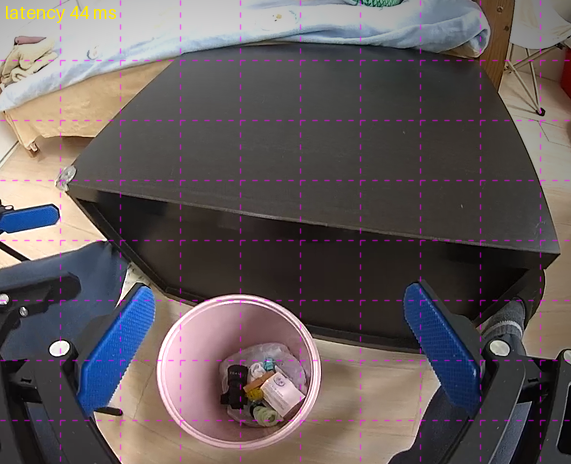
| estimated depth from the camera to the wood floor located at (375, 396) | 47.5 centimeters. |
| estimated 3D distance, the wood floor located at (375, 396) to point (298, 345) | 20.5 centimeters. |
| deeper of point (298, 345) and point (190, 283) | Point (190, 283). |
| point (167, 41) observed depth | 53.5 centimeters. |
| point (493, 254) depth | 20.5 centimeters. |
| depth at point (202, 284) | 52.1 centimeters. |
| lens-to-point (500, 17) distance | 31.3 centimeters. |
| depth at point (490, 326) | 39.9 centimeters. |
